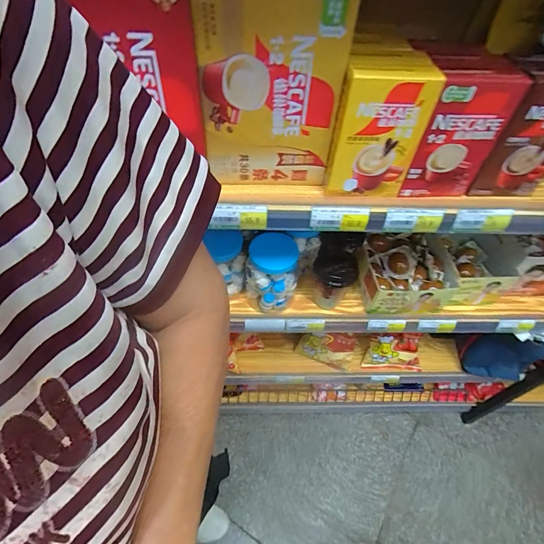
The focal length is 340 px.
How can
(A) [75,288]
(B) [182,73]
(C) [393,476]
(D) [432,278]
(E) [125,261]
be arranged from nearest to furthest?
1. (A) [75,288]
2. (E) [125,261]
3. (B) [182,73]
4. (D) [432,278]
5. (C) [393,476]

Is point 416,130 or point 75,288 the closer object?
point 75,288

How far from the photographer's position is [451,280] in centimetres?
68.2

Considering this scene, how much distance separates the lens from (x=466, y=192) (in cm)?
48.9

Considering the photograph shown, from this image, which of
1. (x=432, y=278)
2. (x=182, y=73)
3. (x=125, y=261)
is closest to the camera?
(x=125, y=261)

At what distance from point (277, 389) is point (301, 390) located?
8.3 centimetres

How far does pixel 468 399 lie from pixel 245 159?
1207 millimetres

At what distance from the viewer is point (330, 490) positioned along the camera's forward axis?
1110 millimetres

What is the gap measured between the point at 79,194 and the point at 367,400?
119.7cm

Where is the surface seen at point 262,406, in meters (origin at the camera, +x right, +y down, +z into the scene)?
(-0.032, 0.448, 1.148)

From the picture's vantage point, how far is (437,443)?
1.219 m

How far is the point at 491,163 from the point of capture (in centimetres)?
45.2

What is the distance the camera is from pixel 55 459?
166mm

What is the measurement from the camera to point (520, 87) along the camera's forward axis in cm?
40.3

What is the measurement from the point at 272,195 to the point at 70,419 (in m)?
0.371

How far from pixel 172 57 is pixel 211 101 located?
5.6cm

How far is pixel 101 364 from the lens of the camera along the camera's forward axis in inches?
6.63

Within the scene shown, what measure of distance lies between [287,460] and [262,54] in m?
1.173

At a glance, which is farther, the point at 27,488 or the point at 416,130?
the point at 416,130

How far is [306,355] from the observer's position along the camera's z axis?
963mm

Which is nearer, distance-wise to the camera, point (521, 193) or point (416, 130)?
point (416, 130)

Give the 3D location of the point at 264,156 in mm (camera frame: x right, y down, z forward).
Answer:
(-9, -150, 447)

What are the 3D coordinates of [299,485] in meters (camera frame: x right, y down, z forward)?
(0.090, 0.689, 1.109)
